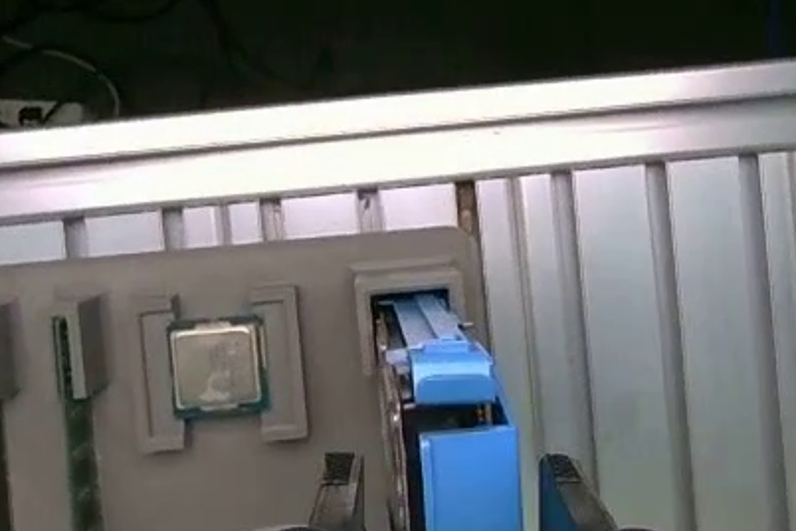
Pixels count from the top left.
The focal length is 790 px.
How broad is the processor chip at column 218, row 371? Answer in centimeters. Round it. It's about 3 centimeters across.
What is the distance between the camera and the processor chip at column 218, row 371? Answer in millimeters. Roughly 296 millimeters.
